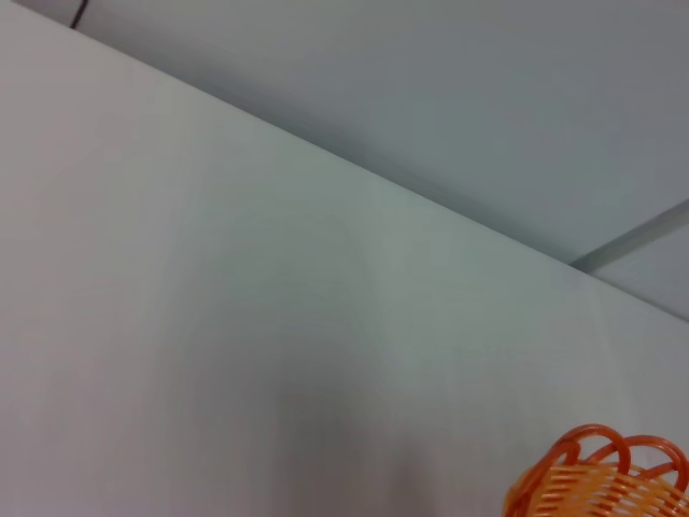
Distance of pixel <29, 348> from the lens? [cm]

22.2cm

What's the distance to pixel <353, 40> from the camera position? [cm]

32.6cm

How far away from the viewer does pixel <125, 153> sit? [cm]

28.6cm

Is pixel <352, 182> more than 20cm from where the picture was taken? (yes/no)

yes

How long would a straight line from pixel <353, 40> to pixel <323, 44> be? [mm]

15mm

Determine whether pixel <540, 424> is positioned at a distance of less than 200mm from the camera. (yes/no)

no

